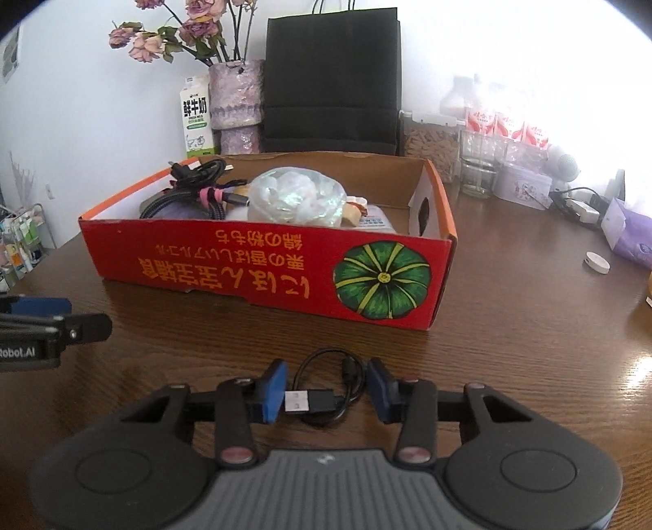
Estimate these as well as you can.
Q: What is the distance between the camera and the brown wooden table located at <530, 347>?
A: 18.5cm from the camera.
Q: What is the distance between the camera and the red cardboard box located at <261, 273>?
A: 20.2cm from the camera.
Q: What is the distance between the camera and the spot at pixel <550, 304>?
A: 22.2cm from the camera.
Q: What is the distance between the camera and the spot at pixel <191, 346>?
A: 19.3cm from the camera.
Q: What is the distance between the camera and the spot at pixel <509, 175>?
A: 43.1cm from the camera.
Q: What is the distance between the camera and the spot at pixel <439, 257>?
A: 16.4cm from the camera.
